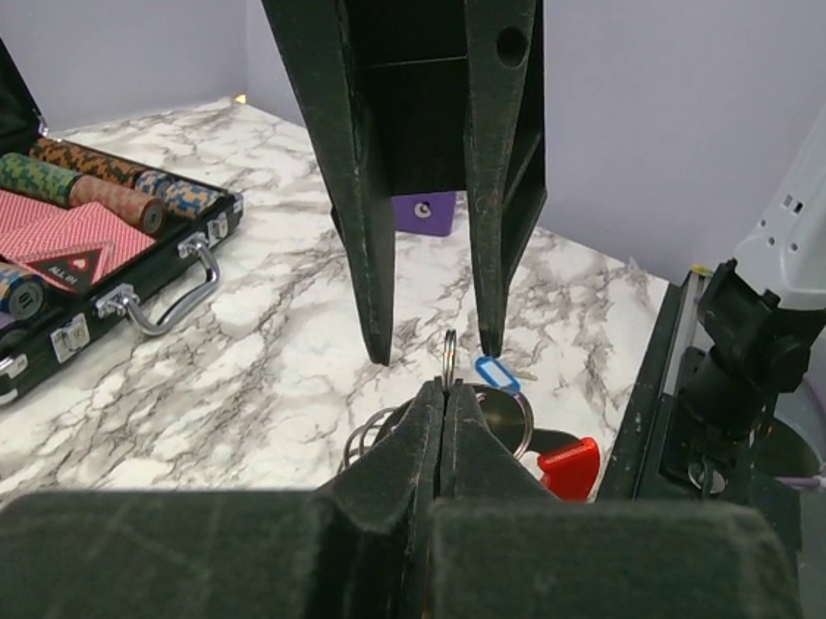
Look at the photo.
Give the horizontal offset in the image from the fingertips to the black tag.
A) 30.8 centimetres to the right
B) 30.8 centimetres to the left
B
How far does the hand have to reach forward to get level with the black tag?
A) 24.1 centimetres
B) 35.5 centimetres
A
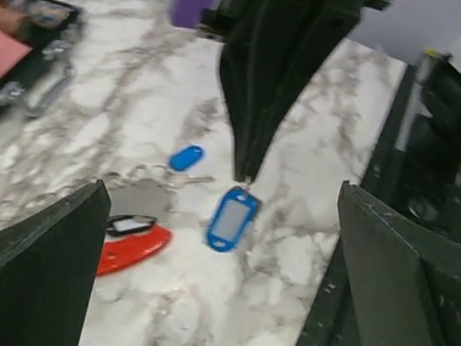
Give the horizontal offset in the image from the fingertips to the blue-tagged key at [237, 209]. (Unit: centimetres)
0.3 centimetres to the right
How far does the hand have to reach forward to get level with the blue-tagged key at [237, 209]?
A) 3.7 centimetres
B) 7.4 centimetres
B
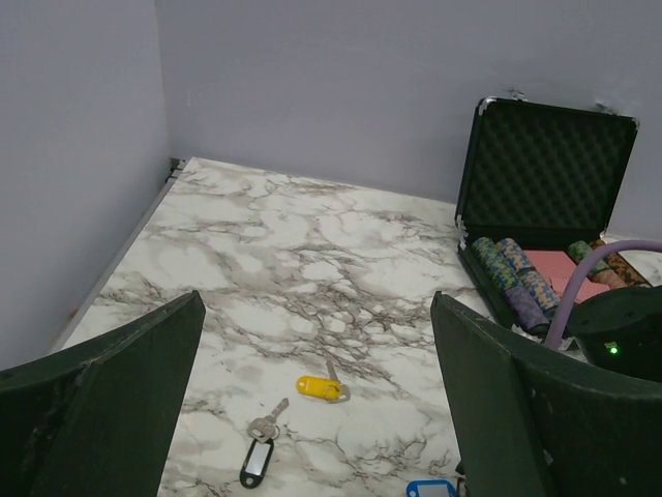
How far does the hand have to reach forward to get level with the yellow-tagged key?
A) 8.8 centimetres
B) 20.0 centimetres
C) 13.2 centimetres
A
